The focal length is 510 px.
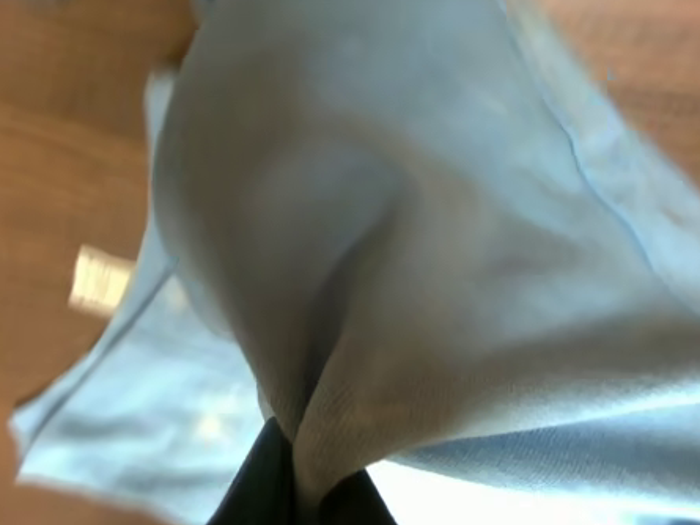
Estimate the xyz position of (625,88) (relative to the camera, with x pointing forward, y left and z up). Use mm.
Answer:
(170, -88, 56)

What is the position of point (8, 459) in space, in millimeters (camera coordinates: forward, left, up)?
(277, 197, -114)

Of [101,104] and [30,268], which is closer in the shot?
[101,104]

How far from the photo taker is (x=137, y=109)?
0.582 ft

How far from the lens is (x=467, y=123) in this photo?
176mm

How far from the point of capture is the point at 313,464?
0.249 feet

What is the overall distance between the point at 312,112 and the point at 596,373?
0.15m

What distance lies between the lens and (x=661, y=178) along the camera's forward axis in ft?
0.61

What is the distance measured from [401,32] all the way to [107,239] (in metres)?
0.14

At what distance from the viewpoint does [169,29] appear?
165 millimetres

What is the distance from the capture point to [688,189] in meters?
0.19

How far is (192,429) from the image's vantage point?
255 mm

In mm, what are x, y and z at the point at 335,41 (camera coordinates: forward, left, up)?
(162, 5, 70)

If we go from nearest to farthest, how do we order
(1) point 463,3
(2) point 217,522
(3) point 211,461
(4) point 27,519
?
(2) point 217,522
(1) point 463,3
(3) point 211,461
(4) point 27,519

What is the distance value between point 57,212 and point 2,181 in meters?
0.02

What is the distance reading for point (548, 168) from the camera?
0.607 ft

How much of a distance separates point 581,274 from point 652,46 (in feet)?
0.27

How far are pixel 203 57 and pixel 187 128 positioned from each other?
0.03 m

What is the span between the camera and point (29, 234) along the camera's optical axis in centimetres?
20.4

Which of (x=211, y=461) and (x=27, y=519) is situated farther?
(x=27, y=519)

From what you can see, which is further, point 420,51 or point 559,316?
point 559,316

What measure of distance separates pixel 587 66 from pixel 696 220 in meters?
0.07

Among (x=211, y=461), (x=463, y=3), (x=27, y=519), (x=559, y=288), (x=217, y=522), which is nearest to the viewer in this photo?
(x=217, y=522)
